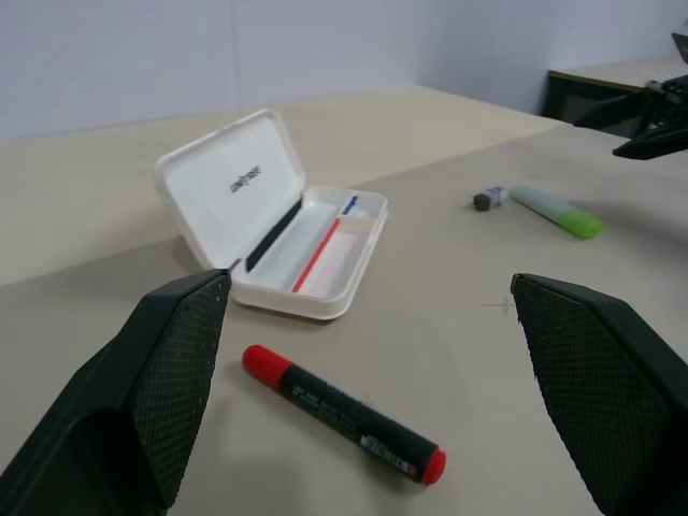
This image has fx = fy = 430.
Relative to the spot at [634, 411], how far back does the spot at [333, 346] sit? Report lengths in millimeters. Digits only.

190

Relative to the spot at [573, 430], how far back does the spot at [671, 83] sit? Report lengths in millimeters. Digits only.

292

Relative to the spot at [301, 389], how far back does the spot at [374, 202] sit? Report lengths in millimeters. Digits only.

196

